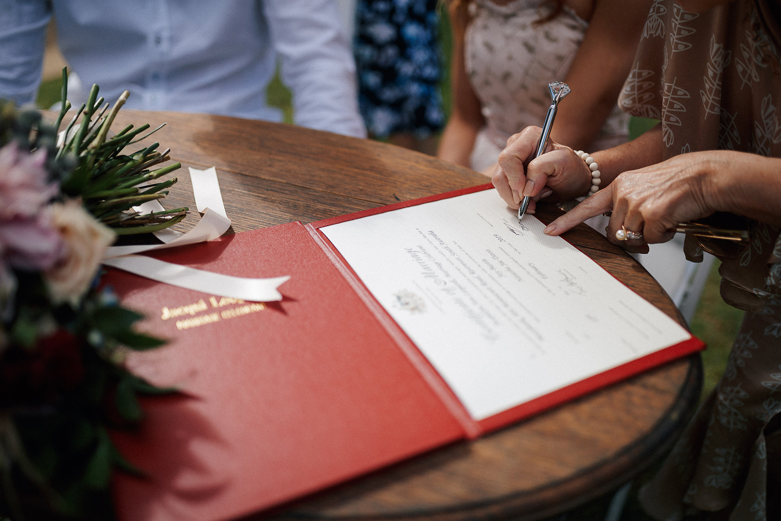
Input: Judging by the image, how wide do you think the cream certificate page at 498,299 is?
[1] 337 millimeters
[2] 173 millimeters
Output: 2
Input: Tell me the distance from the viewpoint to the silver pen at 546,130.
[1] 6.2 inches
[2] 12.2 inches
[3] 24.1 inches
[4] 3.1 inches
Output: 3
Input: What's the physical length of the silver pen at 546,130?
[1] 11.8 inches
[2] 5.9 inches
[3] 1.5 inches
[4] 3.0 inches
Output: 2
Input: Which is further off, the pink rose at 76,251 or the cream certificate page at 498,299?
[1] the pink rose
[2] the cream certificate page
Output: 2
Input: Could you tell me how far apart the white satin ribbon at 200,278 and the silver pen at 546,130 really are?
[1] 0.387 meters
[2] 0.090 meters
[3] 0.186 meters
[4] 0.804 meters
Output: 1
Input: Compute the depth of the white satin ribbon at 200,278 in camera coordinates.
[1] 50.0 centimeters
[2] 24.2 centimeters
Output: 1
